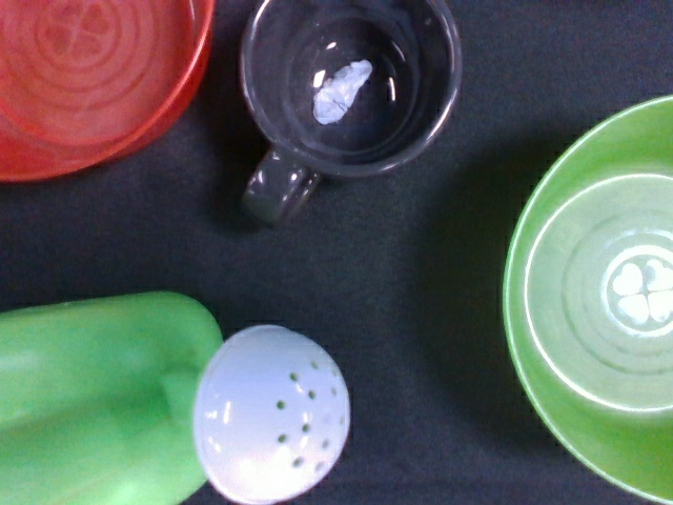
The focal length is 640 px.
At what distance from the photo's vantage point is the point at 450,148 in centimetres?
23.0

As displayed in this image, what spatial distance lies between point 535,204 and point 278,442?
0.11 meters

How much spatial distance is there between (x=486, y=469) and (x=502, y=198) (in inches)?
3.82

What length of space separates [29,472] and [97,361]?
3.3 centimetres

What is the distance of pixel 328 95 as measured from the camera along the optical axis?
0.720 ft

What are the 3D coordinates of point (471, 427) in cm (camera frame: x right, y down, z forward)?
(4.8, 6.2, 22.9)

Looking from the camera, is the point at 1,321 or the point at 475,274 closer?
the point at 1,321

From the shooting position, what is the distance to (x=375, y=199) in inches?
9.09

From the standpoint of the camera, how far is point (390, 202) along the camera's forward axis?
0.757 ft

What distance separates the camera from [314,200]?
23.2 cm

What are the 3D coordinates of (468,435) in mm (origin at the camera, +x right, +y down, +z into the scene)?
(47, 65, 229)

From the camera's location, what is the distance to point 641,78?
229 millimetres

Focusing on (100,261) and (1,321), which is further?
(100,261)

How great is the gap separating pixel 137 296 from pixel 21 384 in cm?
4.7

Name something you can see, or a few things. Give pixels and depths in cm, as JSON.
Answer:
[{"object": "lime green bowl", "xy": [599, 296], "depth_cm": 22.8}, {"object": "dark mug", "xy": [349, 79], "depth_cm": 22.0}, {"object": "watering can", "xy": [96, 400], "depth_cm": 14.2}]

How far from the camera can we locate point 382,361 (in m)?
0.23

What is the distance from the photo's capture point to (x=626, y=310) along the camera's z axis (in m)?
0.23
